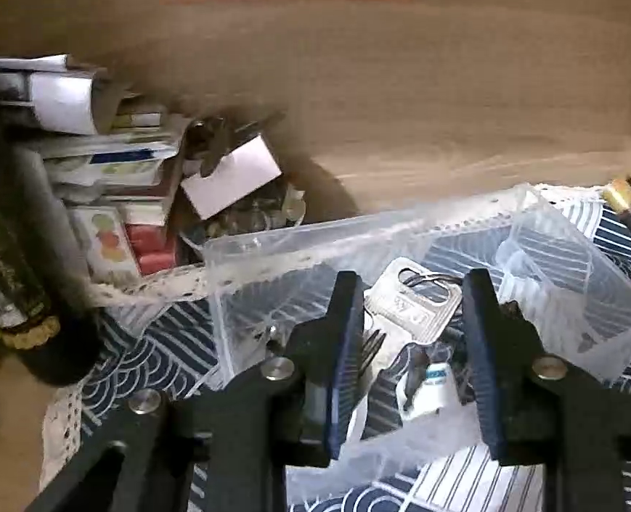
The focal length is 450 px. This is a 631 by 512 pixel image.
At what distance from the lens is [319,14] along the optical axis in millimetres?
315

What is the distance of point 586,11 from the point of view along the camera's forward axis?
1.056 feet

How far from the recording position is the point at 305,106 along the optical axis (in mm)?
368

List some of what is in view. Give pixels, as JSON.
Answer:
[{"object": "clear plastic box", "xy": [299, 255]}, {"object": "silver key", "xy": [408, 310]}]

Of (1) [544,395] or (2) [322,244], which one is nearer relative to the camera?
(1) [544,395]

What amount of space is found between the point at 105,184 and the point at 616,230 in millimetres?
448

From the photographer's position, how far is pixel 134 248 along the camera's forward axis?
0.310m

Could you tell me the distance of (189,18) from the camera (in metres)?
0.304

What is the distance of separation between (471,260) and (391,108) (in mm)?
154

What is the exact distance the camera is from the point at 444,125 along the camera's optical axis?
1.300ft

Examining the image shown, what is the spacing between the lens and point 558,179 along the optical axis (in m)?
0.458

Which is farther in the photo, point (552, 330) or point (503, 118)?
point (503, 118)

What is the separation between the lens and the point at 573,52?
1.155ft

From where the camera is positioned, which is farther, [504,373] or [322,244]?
[322,244]

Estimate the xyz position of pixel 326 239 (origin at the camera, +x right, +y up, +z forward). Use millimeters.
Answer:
(8, 11, 310)

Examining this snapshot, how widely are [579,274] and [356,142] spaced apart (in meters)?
0.227

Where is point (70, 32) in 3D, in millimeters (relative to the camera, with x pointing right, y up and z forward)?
(-213, 164, 294)

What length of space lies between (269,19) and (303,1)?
0.101 feet
